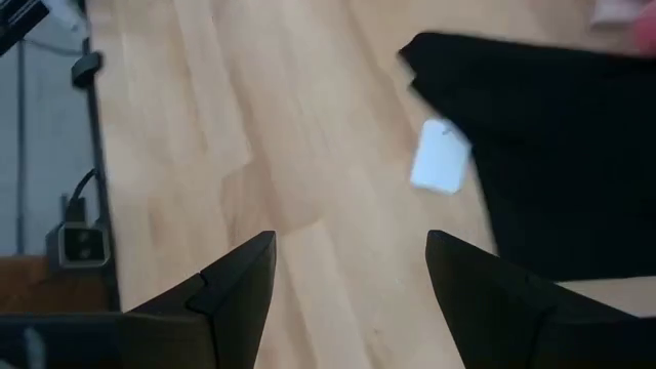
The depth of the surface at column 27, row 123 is 90.3 inches.
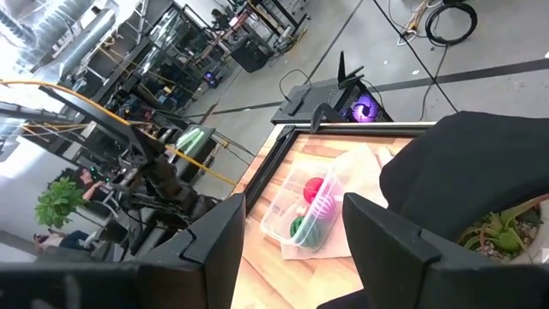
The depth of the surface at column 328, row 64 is 123.8 inches.
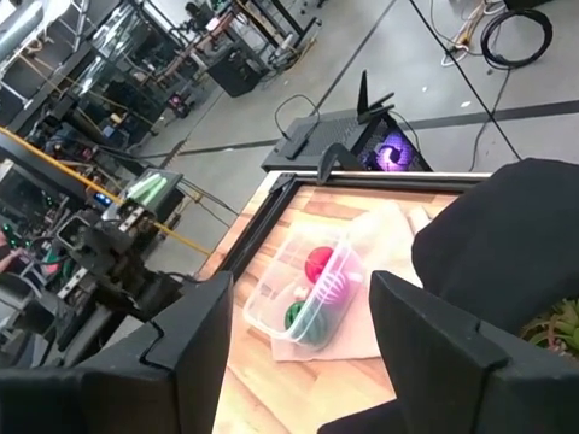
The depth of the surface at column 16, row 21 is 154.0 inches.
